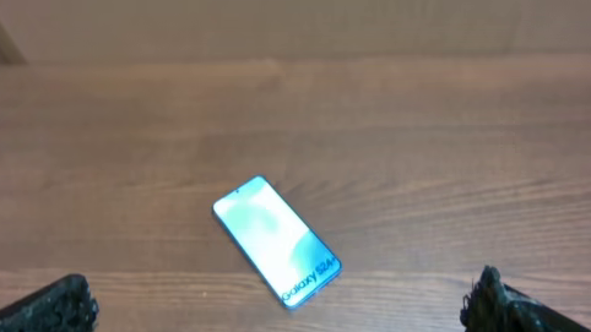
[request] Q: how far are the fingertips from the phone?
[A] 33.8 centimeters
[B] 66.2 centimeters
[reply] [A] 33.8 centimeters
